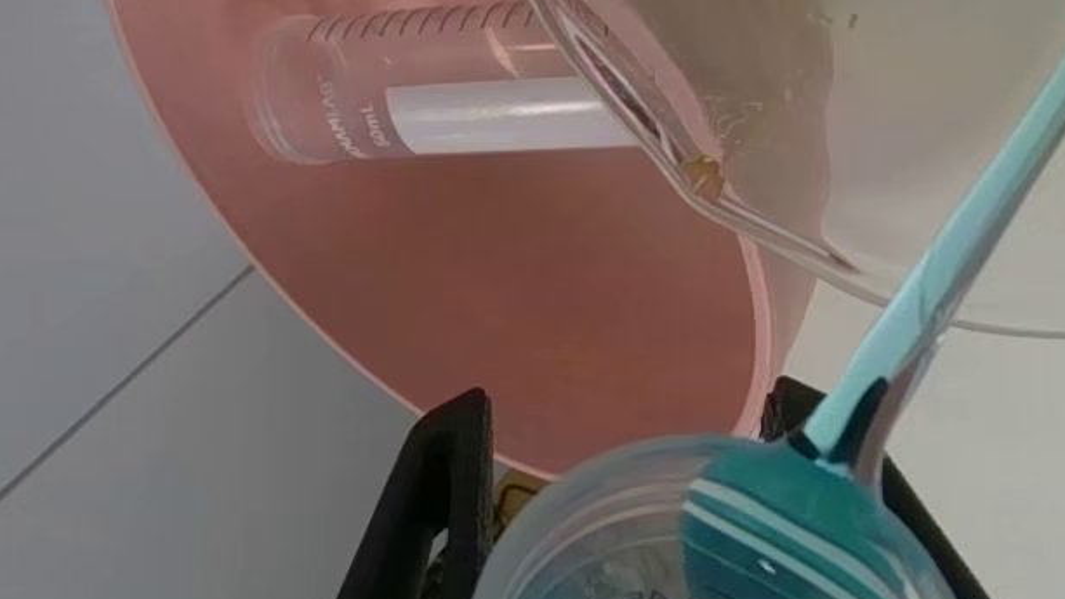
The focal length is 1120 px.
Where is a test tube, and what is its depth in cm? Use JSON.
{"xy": [426, 78], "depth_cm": 21.7}
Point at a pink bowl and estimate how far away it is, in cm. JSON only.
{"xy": [520, 275], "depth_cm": 27.2}
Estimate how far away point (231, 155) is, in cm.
25.1
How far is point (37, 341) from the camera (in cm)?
34.8
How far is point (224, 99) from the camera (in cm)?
24.5
